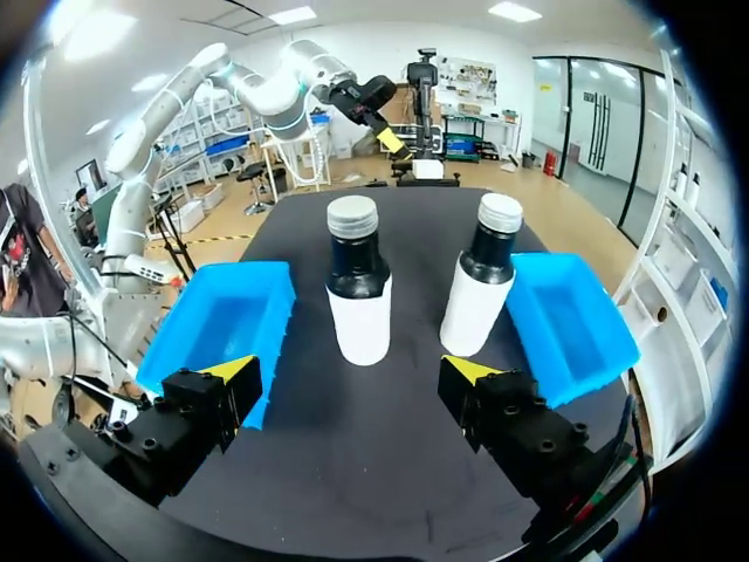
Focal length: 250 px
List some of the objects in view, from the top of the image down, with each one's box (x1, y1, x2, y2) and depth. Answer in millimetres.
- cardboard box: [380, 84, 441, 125]; 3182 mm
- red fire extinguisher: [543, 151, 557, 177]; 3021 mm
- black stool: [236, 163, 273, 215]; 2249 mm
- white plastic bin: [201, 183, 225, 211]; 2770 mm
- black bottle: [440, 193, 522, 357]; 208 mm
- black bottle: [327, 196, 392, 366]; 208 mm
- white plastic bin: [172, 200, 205, 234]; 2238 mm
- blue plastic tray: [137, 262, 296, 429]; 363 mm

